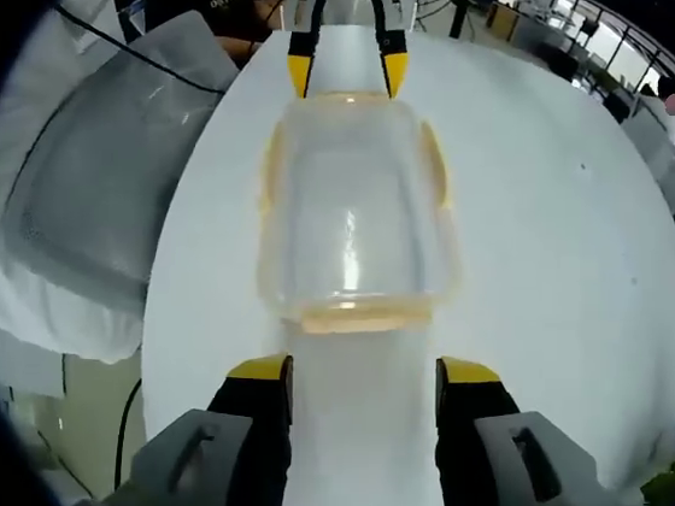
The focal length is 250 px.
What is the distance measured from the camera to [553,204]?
0.223 m

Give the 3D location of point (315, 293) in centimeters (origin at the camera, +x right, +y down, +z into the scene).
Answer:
(-1.7, 3.1, 19.2)

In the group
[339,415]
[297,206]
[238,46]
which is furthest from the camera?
[238,46]

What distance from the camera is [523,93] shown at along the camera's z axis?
1.111 ft

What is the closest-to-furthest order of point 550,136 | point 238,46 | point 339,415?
point 339,415, point 550,136, point 238,46

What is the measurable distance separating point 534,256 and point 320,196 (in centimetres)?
21.9

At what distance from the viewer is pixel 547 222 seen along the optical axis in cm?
21.3

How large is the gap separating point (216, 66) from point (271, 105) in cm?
17.5

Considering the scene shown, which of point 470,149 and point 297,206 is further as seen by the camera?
point 470,149

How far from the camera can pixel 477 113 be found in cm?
28.7

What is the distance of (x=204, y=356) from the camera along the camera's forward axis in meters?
0.174

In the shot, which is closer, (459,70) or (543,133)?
(543,133)

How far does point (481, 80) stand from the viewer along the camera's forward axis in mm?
341

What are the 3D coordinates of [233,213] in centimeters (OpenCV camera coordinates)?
(-9.9, -3.6, 22.5)

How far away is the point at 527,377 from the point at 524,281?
90 mm

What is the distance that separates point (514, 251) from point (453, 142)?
0.477 ft

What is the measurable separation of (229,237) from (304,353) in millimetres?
119

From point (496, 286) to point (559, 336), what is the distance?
0.093m

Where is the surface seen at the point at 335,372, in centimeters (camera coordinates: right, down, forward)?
(-0.3, 8.6, 16.8)

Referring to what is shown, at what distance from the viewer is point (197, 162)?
260 millimetres

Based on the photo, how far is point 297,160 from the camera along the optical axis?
0.248 meters

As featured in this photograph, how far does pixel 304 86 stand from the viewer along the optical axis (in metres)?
0.183

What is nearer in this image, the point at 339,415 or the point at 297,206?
the point at 339,415
